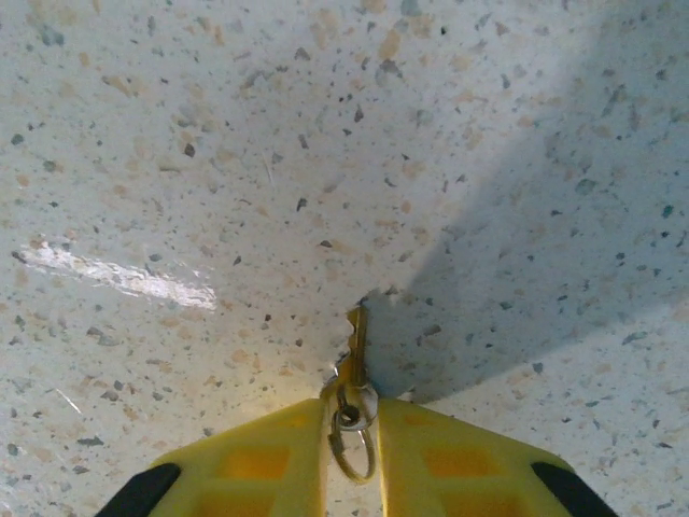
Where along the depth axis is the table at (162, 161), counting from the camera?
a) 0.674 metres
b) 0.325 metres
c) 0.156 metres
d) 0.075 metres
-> d
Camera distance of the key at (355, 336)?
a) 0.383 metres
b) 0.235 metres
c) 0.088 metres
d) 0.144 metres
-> c
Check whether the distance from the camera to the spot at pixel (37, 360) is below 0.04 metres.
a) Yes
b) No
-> b
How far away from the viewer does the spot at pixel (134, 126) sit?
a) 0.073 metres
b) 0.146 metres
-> a
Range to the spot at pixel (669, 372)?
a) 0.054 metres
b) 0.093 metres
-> b
